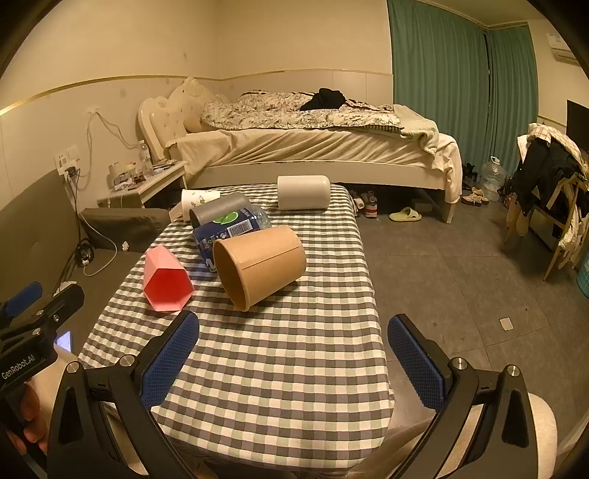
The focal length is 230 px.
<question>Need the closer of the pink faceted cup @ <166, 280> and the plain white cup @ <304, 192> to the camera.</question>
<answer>I'd say the pink faceted cup.</answer>
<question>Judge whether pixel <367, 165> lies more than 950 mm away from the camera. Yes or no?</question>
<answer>yes</answer>
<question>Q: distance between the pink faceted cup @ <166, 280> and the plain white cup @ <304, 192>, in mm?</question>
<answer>Around 295 mm.</answer>
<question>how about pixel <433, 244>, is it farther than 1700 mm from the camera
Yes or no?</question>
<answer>no</answer>
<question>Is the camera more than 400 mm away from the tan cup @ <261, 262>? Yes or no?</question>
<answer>no</answer>
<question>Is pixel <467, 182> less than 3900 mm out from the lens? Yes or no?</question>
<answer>yes</answer>
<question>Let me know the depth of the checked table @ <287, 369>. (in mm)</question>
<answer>202 mm or so.</answer>
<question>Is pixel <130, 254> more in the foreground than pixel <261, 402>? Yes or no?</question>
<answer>no</answer>
